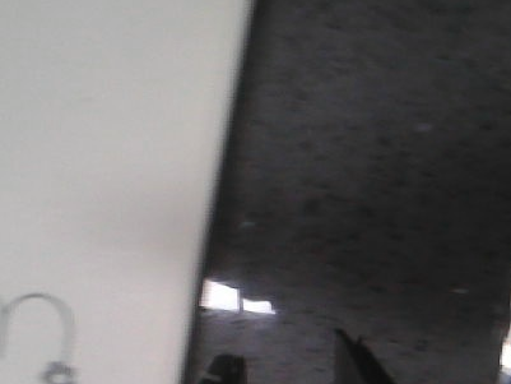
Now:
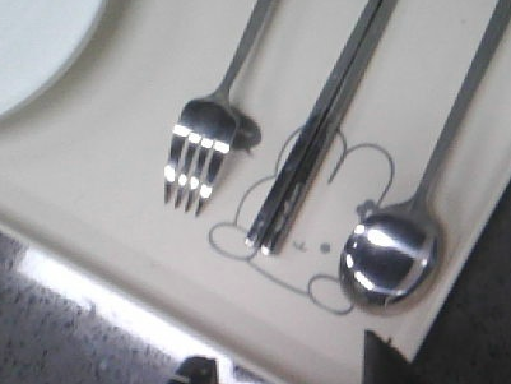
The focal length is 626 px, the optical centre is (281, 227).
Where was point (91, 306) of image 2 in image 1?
out of view
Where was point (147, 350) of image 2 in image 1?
out of view
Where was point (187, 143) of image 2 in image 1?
out of view
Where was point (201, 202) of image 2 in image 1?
out of view
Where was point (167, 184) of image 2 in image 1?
out of view
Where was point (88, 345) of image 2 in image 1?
out of view
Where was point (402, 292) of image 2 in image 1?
out of view
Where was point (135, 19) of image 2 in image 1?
out of view
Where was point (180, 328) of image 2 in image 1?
out of view
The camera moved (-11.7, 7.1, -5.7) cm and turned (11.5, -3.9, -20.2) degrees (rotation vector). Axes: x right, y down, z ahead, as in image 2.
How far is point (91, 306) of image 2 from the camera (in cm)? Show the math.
In image 1: out of view, so can't triangulate
Depth ~ 26.9 cm
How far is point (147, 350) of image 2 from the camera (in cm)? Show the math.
In image 1: out of view, so can't triangulate
Depth ~ 26.5 cm
